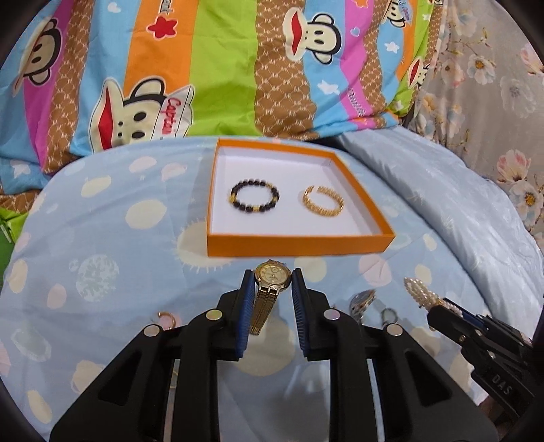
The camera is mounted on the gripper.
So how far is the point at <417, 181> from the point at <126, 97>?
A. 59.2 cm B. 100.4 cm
A
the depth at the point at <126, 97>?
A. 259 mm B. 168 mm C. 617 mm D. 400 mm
A
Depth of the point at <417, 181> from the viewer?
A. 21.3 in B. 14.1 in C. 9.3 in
B
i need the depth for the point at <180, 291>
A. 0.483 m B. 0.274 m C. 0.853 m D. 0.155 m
D
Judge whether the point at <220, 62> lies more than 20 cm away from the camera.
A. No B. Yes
B
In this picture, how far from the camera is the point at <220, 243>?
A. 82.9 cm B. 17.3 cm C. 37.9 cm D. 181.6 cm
B
